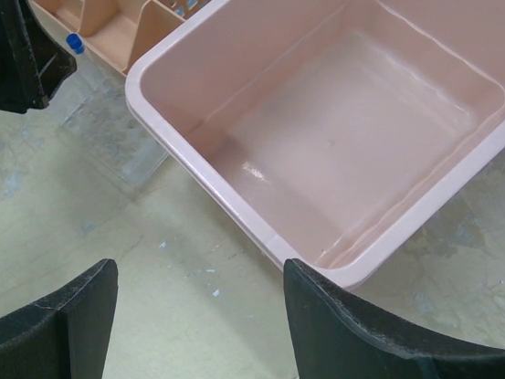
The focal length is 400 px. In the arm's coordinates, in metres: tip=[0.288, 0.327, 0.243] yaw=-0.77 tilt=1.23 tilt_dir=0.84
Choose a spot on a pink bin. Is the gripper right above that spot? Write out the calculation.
Pink bin: pixel (331, 107)
Going straight down, the gripper lands at: (236, 323)
Offset right in the image ≈ 0.106 m
Offset up in the image ≈ 0.214 m
Image right, in the arm's axes = (cos(yaw), sin(yaw)) = (cos(-0.77), sin(-0.77)) = (0.718, -0.696)
Image up, in the arm's axes = (-sin(yaw), cos(yaw)) = (0.696, 0.718)
Move = offset right × image right + offset up × image up = 0.106 × (0.718, -0.696) + 0.214 × (0.696, 0.718) = (0.225, 0.080) m
New position = tip + move = (0.288, 0.327) + (0.225, 0.080) = (0.513, 0.407) m
Distance to move = √(0.225² + 0.080²) = 0.239 m
Lined up (within 0.02 m)? 0.239 ≥ 0.02, so no
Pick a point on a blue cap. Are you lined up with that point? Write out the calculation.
Blue cap: pixel (74, 38)
Going straight down, the gripper lands at: (236, 323)
Offset right in the image ≈ -0.129 m
Offset up in the image ≈ 0.238 m
Image right, in the arm's axes = (cos(yaw), sin(yaw)) = (cos(-0.77), sin(-0.77)) = (0.718, -0.696)
Image up, in the arm's axes = (-sin(yaw), cos(yaw)) = (0.696, 0.718)
Move = offset right × image right + offset up × image up = -0.129 × (0.718, -0.696) + 0.238 × (0.696, 0.718) = (0.073, 0.261) m
New position = tip + move = (0.288, 0.327) + (0.073, 0.261) = (0.361, 0.588) m
Distance to move = √(0.073² + 0.261²) = 0.271 m
Lined up (within 0.02 m)? 0.271 ≥ 0.02, so no
